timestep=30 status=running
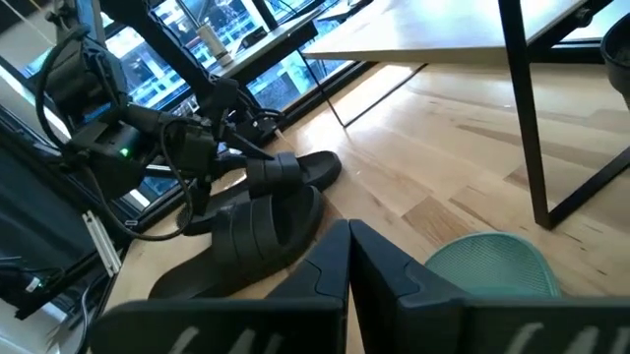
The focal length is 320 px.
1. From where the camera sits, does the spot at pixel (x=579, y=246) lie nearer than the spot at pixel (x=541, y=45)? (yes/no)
no
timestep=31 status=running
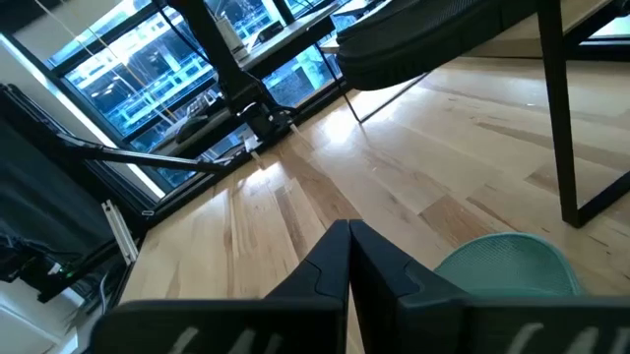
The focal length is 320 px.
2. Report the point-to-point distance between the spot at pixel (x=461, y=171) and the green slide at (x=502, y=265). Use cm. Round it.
17 centimetres
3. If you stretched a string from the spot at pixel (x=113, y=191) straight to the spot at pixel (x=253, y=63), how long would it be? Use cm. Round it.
55 centimetres
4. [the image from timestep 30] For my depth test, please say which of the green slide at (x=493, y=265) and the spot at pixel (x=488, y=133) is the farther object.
the spot at pixel (x=488, y=133)
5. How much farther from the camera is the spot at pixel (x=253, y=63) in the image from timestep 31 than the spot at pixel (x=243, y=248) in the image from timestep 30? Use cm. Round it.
64 centimetres
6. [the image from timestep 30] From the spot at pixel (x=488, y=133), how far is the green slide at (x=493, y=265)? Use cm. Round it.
19 centimetres
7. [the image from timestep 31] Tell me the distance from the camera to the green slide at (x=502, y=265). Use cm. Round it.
19 centimetres
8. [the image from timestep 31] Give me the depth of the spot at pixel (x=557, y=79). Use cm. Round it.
16 centimetres
